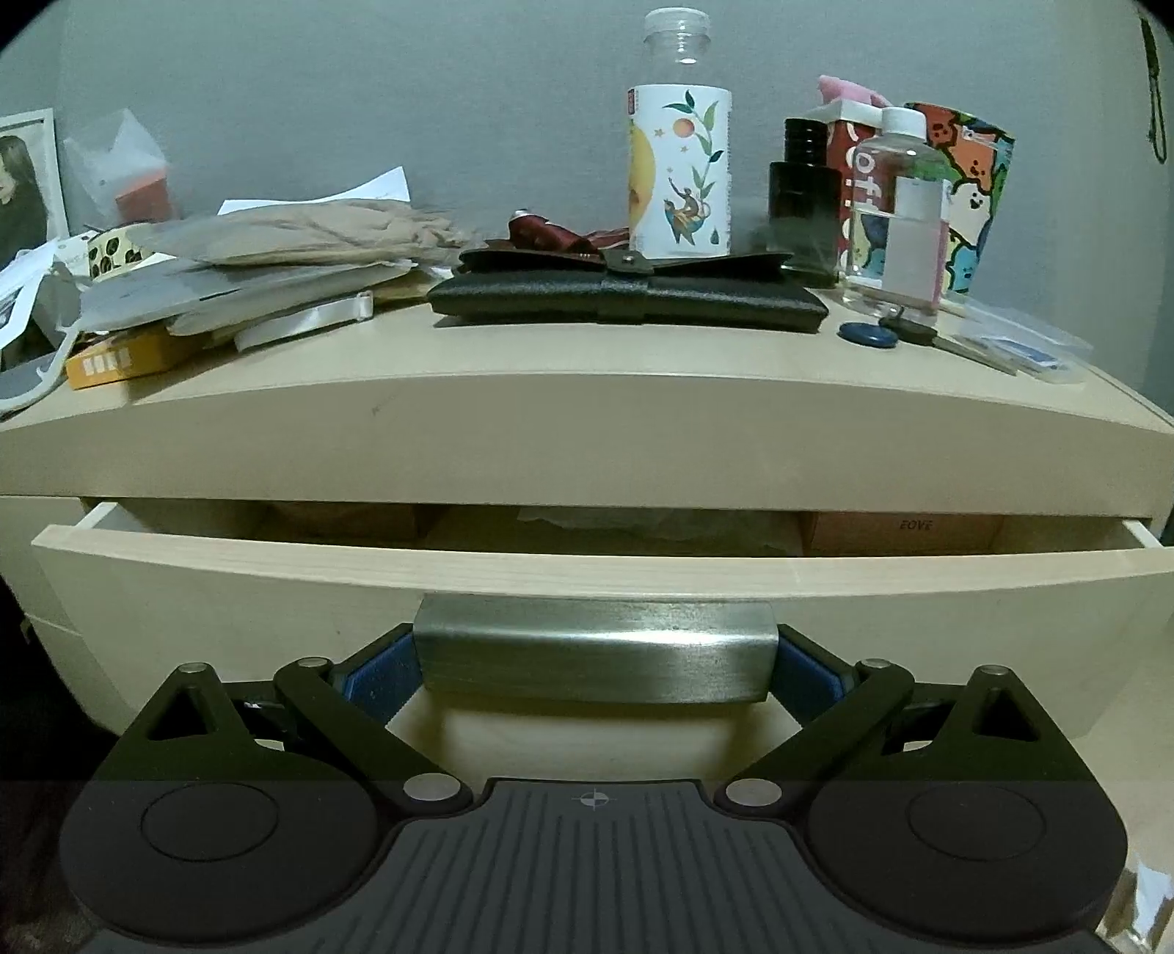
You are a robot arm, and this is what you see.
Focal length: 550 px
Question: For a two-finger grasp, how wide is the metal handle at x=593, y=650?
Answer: 0.026 m

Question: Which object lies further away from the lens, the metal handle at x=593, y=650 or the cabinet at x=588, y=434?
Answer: the cabinet

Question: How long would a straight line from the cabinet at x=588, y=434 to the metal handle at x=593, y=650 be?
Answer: 0.073 m

